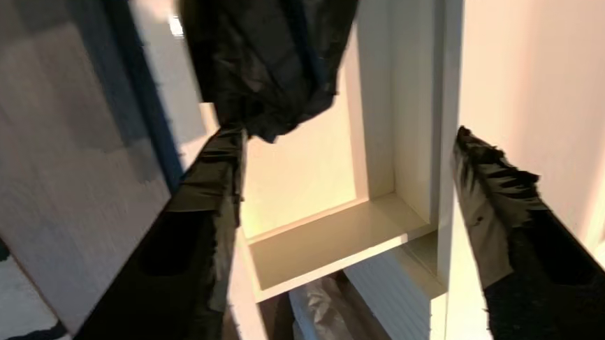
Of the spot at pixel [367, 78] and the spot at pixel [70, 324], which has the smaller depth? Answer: The spot at pixel [367, 78]
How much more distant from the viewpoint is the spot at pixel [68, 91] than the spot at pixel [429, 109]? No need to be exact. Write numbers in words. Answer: Twenty-three centimetres
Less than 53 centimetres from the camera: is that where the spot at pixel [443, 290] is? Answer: Yep
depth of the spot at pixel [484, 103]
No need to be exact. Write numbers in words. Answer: Thirty-two centimetres
